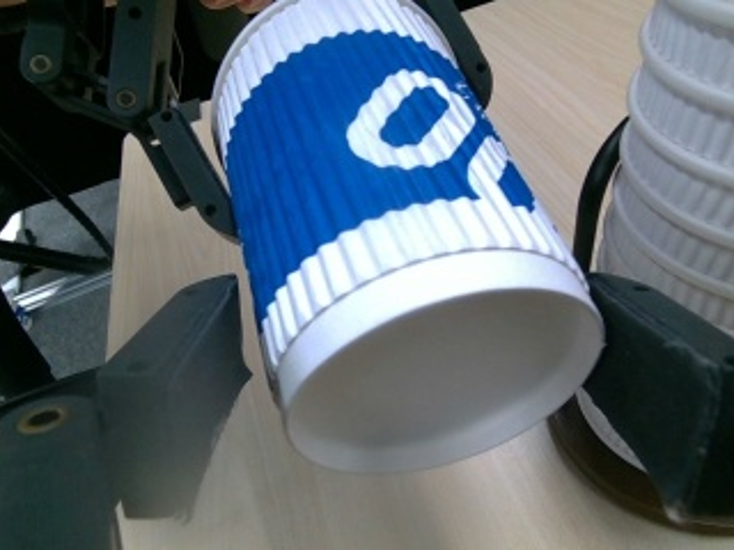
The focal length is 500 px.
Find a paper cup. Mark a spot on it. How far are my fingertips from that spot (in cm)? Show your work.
Where the fingertips would meet: pixel (405, 303), depth ≈ 11.2 cm
Paper cup: pixel (430, 317), depth ≈ 7.1 cm
Ahead = object depth - fingertip depth = 7.1 - 11.2 = -4.1 cm
Right of the fingertips ≈ 0.0 cm
Down from the fingertips ≈ 0.0 cm
Distance = √(ahead² + right² + down²) = √((-4.1)² + 0.0² + 0.0²) = 4.1 cm
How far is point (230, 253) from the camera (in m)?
0.35
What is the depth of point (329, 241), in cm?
7.7
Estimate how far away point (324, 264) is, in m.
0.08
